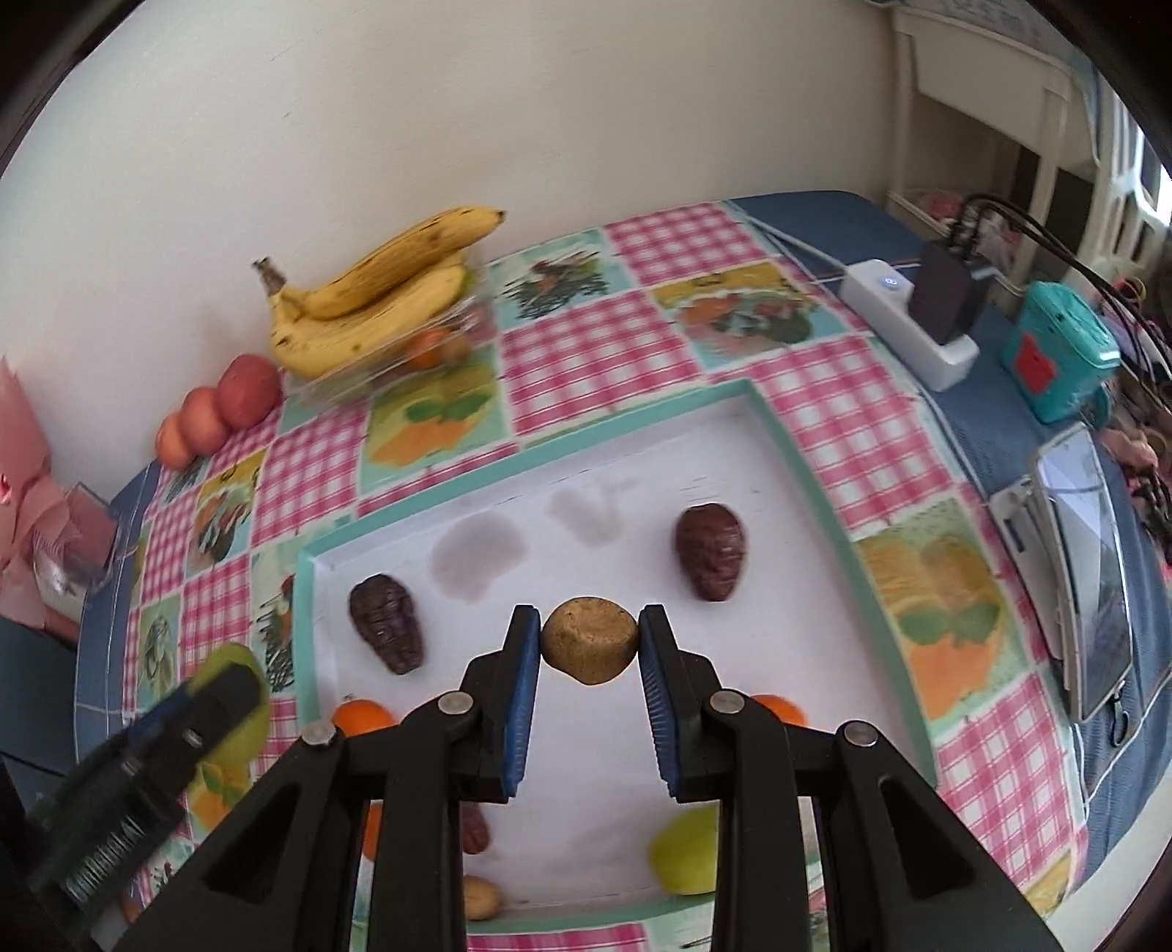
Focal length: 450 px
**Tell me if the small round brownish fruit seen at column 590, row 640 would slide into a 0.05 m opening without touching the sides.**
Yes.

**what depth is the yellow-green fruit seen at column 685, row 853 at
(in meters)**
0.128 m.

